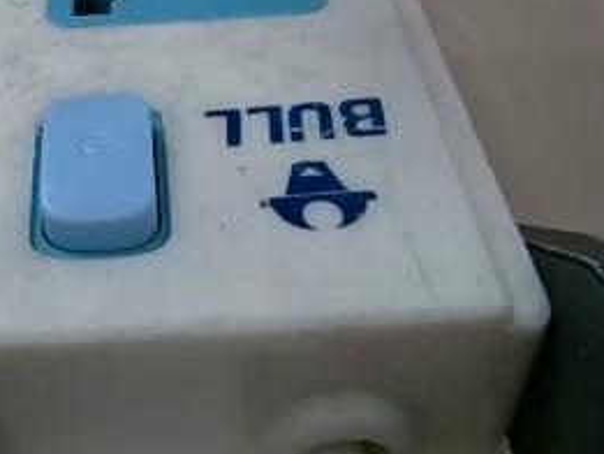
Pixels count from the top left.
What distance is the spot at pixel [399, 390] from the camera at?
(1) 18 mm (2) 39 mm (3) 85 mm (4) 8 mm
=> (3) 85 mm
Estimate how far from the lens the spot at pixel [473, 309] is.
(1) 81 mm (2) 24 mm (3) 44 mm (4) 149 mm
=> (1) 81 mm
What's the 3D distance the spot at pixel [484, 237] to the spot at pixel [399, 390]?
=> 16 mm
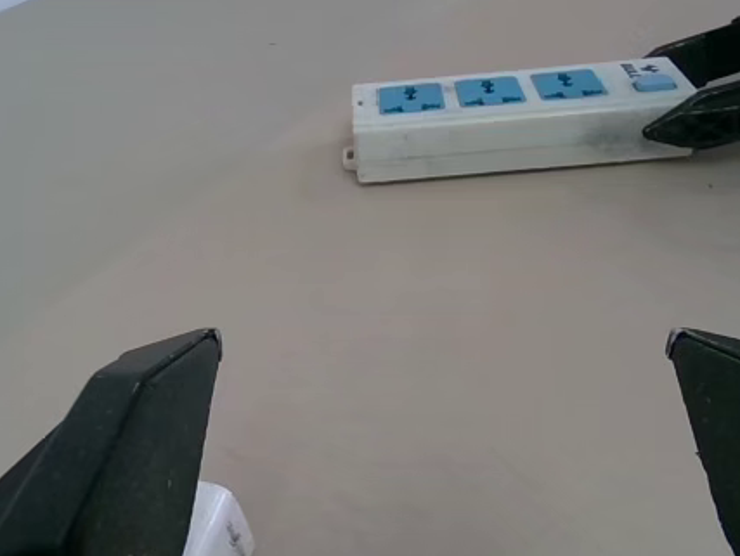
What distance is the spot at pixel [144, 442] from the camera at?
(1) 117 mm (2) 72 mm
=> (2) 72 mm
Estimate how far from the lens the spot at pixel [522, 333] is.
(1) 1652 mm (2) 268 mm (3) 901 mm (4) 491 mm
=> (2) 268 mm
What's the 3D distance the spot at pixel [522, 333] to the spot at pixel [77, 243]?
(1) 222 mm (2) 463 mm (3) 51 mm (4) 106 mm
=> (1) 222 mm
